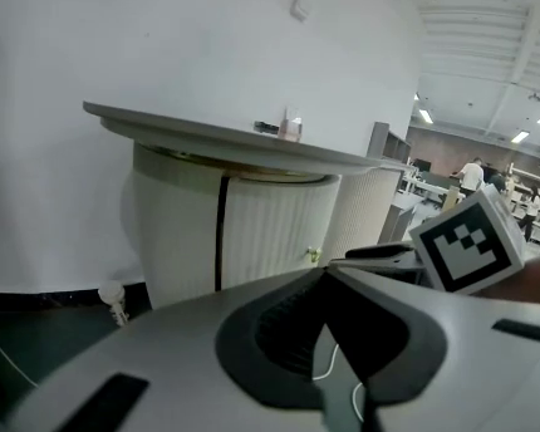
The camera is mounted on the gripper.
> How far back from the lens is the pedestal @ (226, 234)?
Roughly 9.5 in.
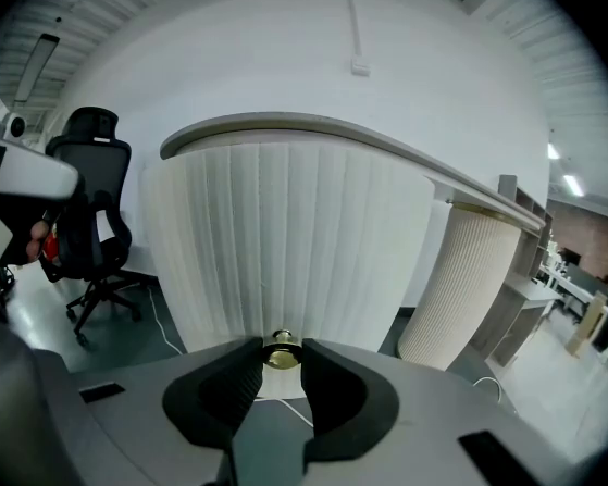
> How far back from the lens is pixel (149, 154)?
Roughly 26.0 in.
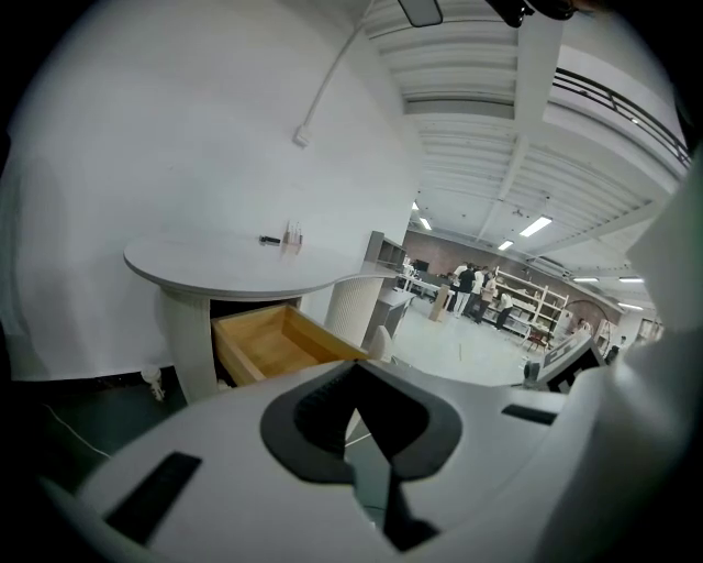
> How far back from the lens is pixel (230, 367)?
Roughly 9.9 in.
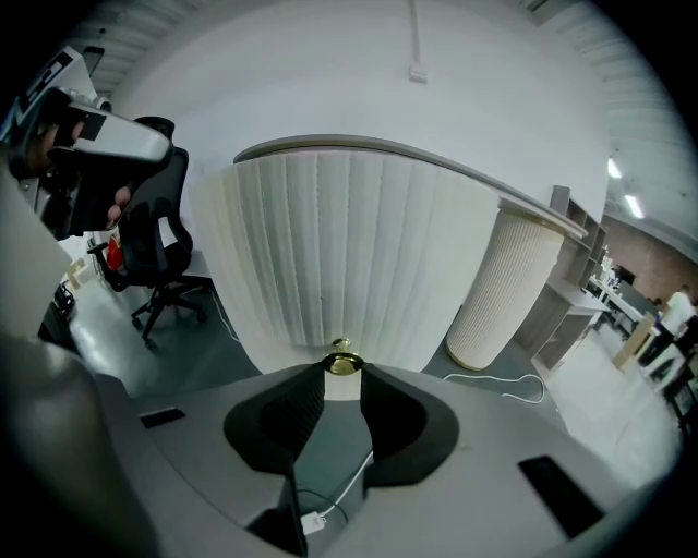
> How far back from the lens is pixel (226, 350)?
Roughly 27.3 in.
